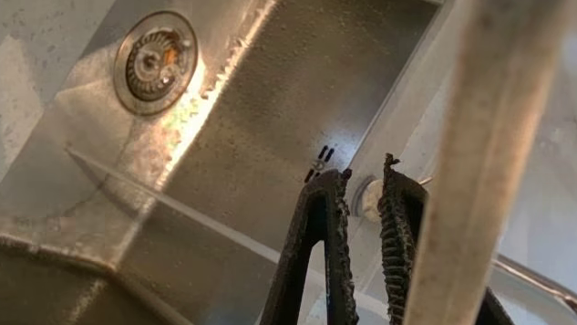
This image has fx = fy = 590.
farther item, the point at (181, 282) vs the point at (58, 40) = point at (181, 282)
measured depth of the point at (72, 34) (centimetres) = 30
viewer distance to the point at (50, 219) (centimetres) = 61
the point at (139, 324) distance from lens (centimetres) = 60
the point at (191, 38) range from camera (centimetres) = 69
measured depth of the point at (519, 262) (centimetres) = 68
